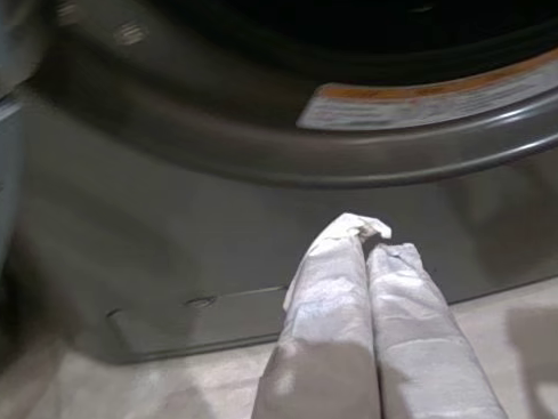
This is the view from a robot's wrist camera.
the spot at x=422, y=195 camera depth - 589 mm
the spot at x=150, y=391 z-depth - 770 mm
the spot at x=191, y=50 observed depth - 454 mm
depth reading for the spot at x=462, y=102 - 546 mm
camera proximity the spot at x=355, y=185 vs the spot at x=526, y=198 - The spot at x=355, y=185
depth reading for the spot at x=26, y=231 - 523 mm
